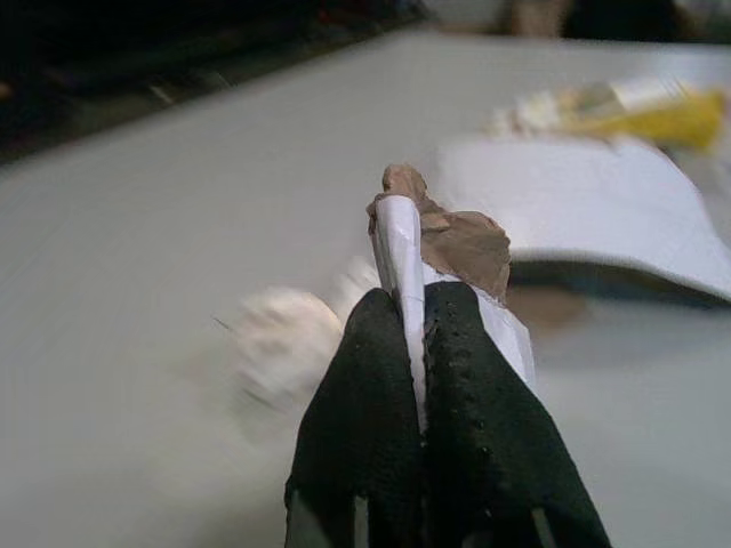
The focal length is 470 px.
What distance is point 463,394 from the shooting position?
6.1 cm

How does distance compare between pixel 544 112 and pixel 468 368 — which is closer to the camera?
pixel 468 368

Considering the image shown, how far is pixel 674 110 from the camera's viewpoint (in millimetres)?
388

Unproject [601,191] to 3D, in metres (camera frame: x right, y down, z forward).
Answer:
(0.150, -0.053, 0.300)

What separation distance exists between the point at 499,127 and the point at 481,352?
465mm

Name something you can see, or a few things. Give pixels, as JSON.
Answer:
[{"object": "folded white-and-brown paper scrap", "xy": [427, 235]}]

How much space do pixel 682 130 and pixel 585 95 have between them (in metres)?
0.095

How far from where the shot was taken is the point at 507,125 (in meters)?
0.477

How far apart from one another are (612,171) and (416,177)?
0.273 m

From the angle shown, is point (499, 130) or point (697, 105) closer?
point (697, 105)

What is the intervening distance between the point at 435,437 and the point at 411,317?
0.076ft

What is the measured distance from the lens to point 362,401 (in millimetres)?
61

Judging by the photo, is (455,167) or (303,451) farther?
(455,167)

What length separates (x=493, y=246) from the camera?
0.385 feet

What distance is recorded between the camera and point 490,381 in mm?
63

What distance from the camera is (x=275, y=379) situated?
22.8 cm

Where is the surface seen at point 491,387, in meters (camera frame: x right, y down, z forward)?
(0.016, 0.015, 0.062)

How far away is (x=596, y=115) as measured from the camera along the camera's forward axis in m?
0.416
